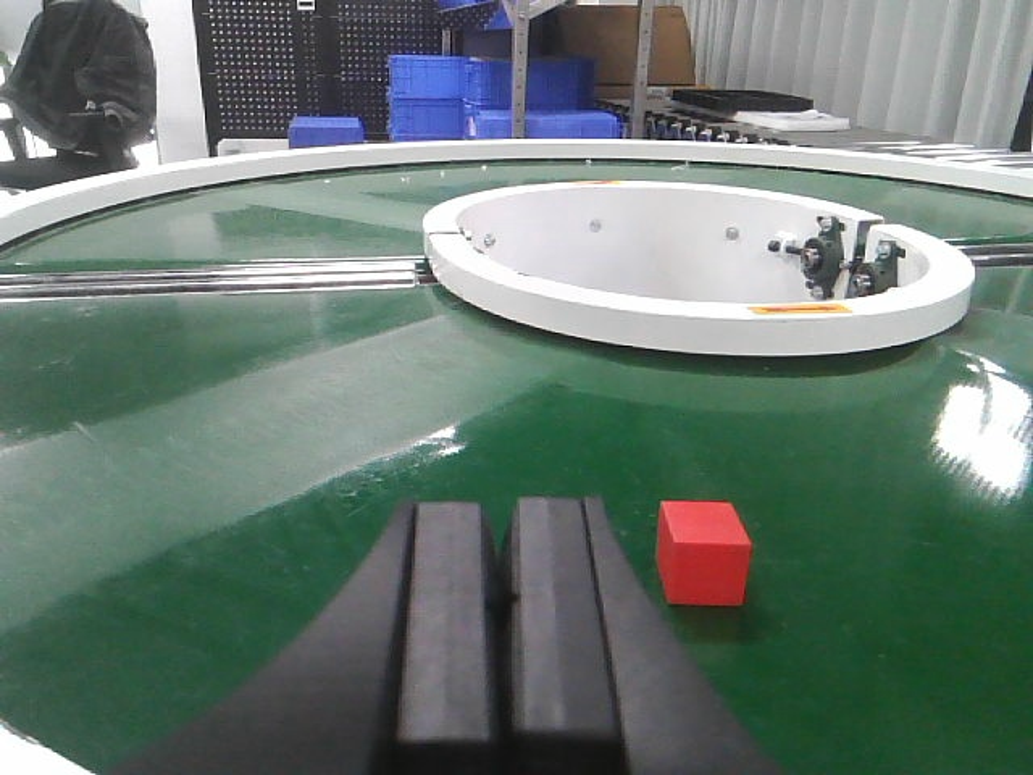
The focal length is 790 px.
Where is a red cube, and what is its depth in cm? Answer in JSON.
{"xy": [704, 548], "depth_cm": 36.0}
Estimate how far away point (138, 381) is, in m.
0.60
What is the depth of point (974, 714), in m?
0.32
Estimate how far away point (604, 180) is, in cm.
151.1
